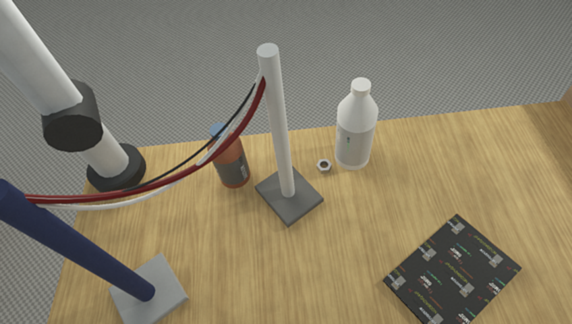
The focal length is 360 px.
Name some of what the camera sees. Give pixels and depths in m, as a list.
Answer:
- nut [325, 163]: 0.706 m
- bottle [355, 126]: 0.591 m

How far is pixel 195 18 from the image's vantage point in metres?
2.438

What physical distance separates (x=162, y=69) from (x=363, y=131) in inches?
73.38

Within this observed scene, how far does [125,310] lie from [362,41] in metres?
2.004

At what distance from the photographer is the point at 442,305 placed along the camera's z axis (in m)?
0.544

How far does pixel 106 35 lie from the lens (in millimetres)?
2410

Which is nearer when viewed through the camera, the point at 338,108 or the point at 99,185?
the point at 338,108

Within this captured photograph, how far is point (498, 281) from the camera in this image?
0.557m

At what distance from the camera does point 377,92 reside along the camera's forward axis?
193.4cm

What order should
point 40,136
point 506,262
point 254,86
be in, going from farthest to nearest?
point 40,136
point 506,262
point 254,86

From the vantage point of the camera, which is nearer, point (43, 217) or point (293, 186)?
point (43, 217)

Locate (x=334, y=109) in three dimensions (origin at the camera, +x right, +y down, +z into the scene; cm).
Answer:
(25.7, -27.4, 189.0)

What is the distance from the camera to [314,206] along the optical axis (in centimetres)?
65.3

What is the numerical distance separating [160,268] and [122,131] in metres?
1.512

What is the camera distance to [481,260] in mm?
577

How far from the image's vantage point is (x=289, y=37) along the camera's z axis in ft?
7.383

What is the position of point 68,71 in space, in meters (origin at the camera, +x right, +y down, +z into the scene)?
(-1.346, -0.557, 2.229)

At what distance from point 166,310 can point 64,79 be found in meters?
0.381
